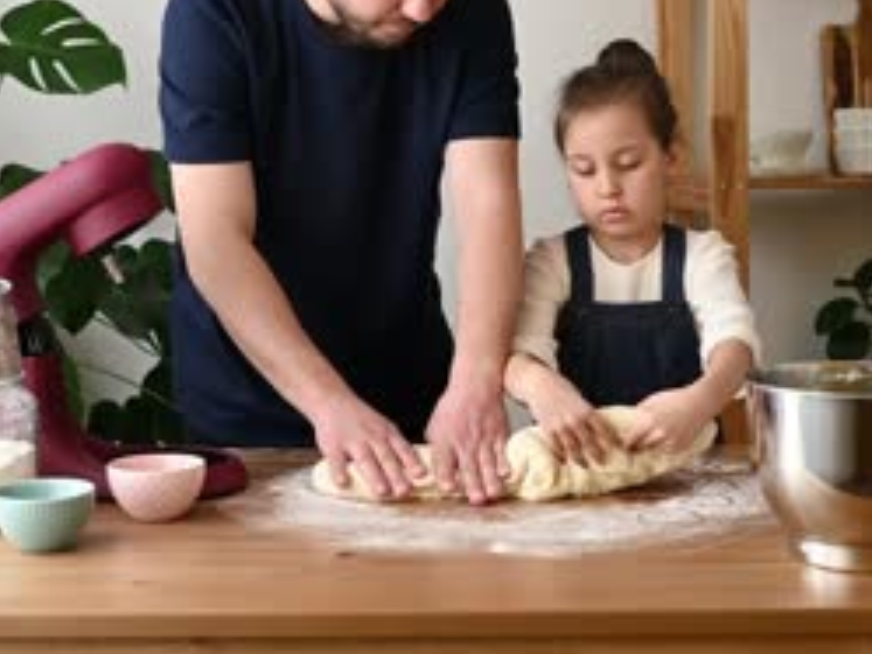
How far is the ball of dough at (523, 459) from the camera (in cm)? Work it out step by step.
Endpoints: (336, 498), (717, 426)
True span ≈ 35.6 cm
Span in pixels = √((717 - 336)² + (498 - 426)²) = 388 px
Focal length ≈ 1650 px
Distance from the camera = focal length × true span / span in pixels = 1650 × 35.6 / 388 = 151.4 cm
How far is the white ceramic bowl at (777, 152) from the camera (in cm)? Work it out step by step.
Endpoints: (749, 157), (812, 146)
True span ≈ 11.1 cm
Span in pixels = √((812 - 749)² + (157 - 146)²) = 64 px
Distance from the camera = focal length × true span / span in pixels = 1650 × 11.1 / 64 = 286.2 cm
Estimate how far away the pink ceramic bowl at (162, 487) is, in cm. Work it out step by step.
Endpoints: (106, 480), (205, 480)
True span ≈ 8.5 cm
Span in pixels = 205 - 106 = 99 px
Distance from the camera = focal length × true span / span in pixels = 1650 × 8.5 / 99 = 141.7 cm
